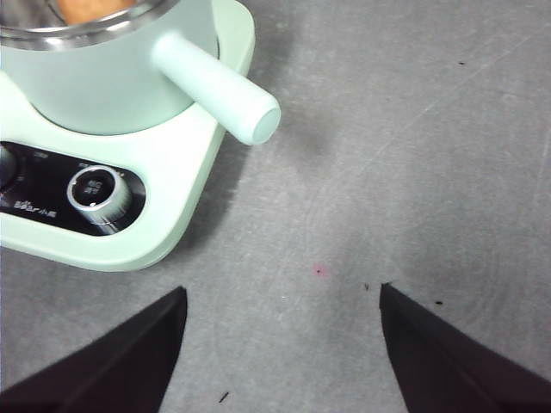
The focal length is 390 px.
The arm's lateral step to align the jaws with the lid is 18 centimetres left.
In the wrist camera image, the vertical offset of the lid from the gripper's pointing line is 9 centimetres up.
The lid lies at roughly 28 centimetres from the camera.
